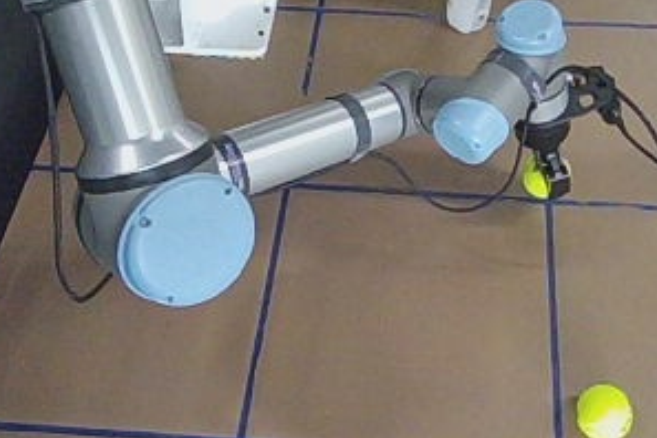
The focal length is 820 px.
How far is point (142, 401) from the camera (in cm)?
105.7
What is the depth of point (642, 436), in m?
1.029
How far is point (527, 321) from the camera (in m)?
1.122
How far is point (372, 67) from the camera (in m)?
1.401
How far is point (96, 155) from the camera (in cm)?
66.5
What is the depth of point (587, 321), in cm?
112.2
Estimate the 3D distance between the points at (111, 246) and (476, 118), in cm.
40.8
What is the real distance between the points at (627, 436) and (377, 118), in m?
0.505
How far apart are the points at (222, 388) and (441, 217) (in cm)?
40.1
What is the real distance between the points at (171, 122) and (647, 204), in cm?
80.5
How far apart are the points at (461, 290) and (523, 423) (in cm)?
20.6
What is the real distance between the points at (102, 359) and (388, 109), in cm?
51.2
